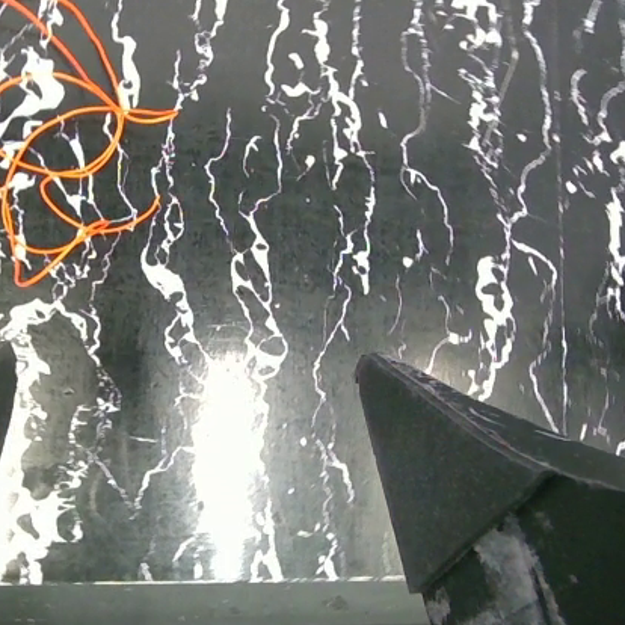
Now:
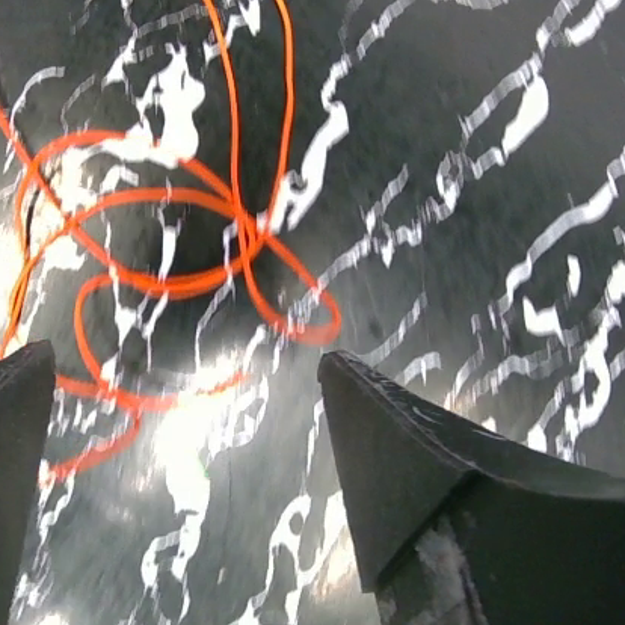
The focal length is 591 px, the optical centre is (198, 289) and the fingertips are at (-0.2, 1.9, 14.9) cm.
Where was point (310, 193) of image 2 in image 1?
[136, 85]
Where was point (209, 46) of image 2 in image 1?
[42, 40]
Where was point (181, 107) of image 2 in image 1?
[45, 75]
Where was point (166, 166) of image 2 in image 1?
[52, 108]
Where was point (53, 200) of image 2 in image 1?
[1, 154]
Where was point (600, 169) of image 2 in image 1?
[274, 8]
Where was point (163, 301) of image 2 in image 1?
[90, 180]
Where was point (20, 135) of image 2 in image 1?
out of view
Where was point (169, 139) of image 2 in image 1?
[47, 93]
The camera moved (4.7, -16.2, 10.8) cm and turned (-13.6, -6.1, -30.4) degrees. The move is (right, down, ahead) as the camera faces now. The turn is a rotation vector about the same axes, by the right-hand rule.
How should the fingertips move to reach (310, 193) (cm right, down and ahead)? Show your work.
In image 1: (136, 85)
Lens distortion: small
Without the rotation = (136, 85) rotated by (13.6, 6.1, 30.4) degrees = (358, -71)
Shift in y = -71 - 193 = -264 px
Pixels from centre = -71 - 289 = -360 px
Depth = (focal length · move down - pixels from centre · move ahead) / shift = (591 · (-16.2) - (-360) · 10.8) / (-264) = (-9574.2 - (-3888)) / (-264) = -5686.2 / (-264) = 21.5 cm
Right of the camera = (x - centre x) · depth / focal length = (310 - 198) · 21.5 / 591 = 4.1 cm
Down from the camera = (y - centre y) · depth / focal length = (193 - 289) · 21.5 / 591 = -3.5 cm
Offset = (right, down, depth) - fingertips = (4.1, -3.5, 21.5) - (-0.2, 1.9, 14.9) = (4.3, -5.4, 6.6) cm
Between the fingers? no
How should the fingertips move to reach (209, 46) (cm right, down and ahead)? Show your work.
In image 1: (42, 40)
Lens distortion: small
Without the rotation = (42, 40) rotated by (13.6, 6.1, 30.4) degrees = (293, -175)
Shift in y = -175 - 46 = -221 px
Pixels from centre = -175 - 289 = -464 px
Depth = (focal length · move down - pixels from centre · move ahead) / shift = (591 · (-16.2) - (-464) · 10.8) / (-221) = (-9574.2 - (-5011.2)) / (-221) = -4563 / (-221) = 20.6 cm
Right of the camera = (x - centre x) · depth / focal length = (209 - 198) · 20.6 / 591 = 0.4 cm
Down from the camera = (y - centre y) · depth / focal length = (46 - 289) · 20.6 / 591 = -8.5 cm
Offset = (right, down, depth) - fingertips = (0.4, -8.5, 20.6) - (-0.2, 1.9, 14.9) = (0.6, -10.4, 5.7) cm
Between the fingers? no
